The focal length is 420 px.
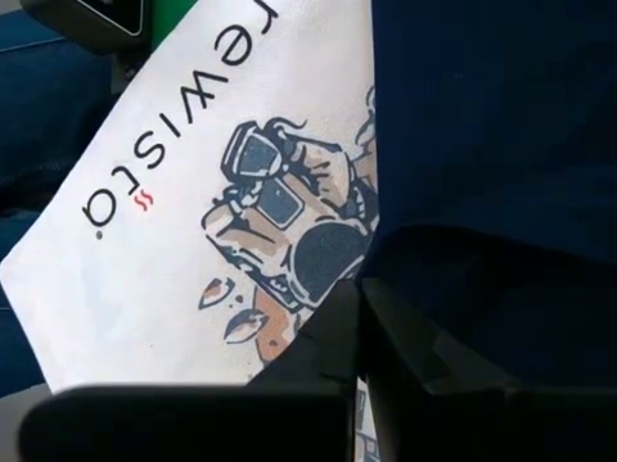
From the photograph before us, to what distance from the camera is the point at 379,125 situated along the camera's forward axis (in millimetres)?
153

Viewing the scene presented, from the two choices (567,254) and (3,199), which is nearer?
(567,254)

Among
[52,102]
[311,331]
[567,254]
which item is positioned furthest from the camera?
[52,102]

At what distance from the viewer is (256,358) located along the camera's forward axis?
17.4cm

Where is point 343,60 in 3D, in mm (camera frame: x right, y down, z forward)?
(15, -72, 175)

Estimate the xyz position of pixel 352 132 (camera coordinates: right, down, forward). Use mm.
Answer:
(18, -40, 170)

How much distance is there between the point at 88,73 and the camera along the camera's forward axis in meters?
0.42

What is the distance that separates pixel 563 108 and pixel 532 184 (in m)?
0.03

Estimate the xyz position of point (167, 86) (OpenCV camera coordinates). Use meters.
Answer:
(-0.069, -0.071, 0.204)

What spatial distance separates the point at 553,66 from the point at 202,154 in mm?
145

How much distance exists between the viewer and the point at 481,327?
141 mm

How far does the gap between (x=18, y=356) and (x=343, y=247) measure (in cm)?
36.5

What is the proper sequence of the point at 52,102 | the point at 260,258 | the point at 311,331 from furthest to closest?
the point at 52,102 > the point at 260,258 > the point at 311,331

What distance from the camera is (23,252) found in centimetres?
22.8

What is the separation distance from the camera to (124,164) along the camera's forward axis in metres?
0.21

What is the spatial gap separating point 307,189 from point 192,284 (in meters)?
0.07

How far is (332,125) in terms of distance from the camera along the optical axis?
0.17m

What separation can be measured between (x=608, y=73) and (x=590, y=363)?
95mm

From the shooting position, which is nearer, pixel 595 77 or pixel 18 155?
pixel 595 77

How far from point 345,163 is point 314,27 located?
0.06m

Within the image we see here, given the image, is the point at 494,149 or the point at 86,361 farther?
the point at 86,361

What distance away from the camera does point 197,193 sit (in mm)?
193

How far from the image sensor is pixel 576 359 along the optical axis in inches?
5.19
